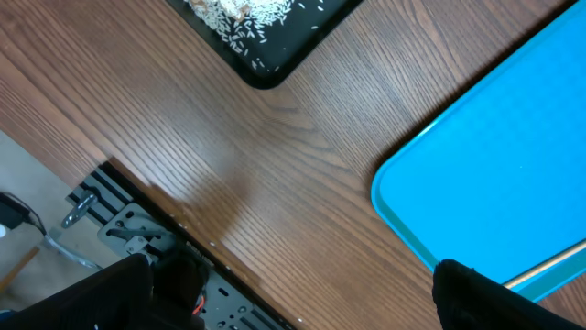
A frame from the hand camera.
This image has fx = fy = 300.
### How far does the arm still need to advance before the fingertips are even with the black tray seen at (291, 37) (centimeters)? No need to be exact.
25 cm

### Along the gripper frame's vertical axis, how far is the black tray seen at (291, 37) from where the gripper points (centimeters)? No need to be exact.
up by 6 cm

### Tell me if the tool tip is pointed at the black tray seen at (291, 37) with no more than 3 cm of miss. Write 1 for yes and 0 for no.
0

